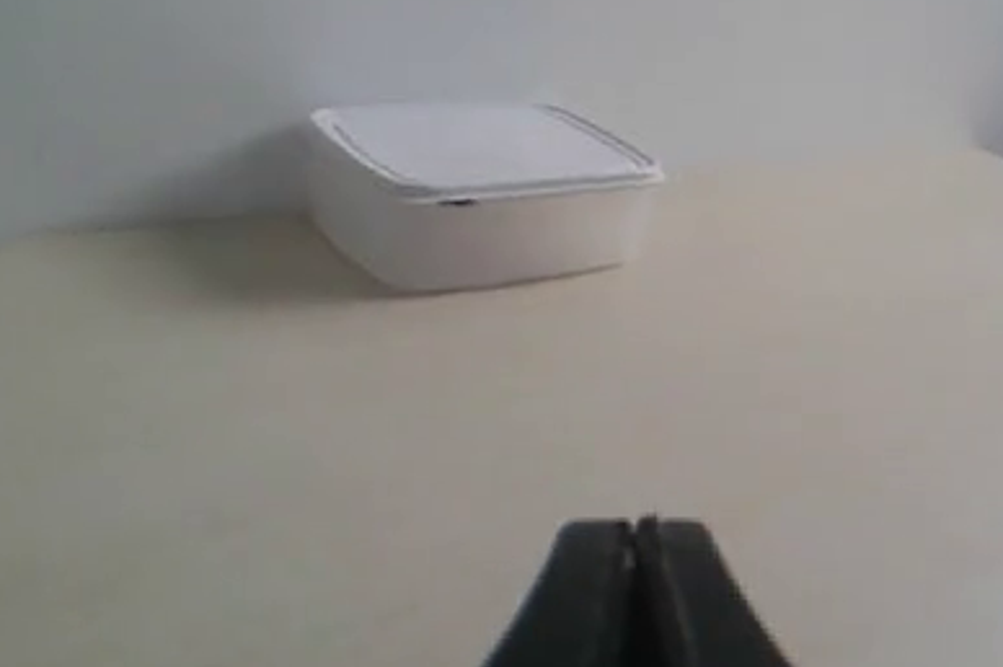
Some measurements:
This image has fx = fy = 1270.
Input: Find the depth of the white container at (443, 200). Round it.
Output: 66 cm.
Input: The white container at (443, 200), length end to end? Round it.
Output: 19 cm.
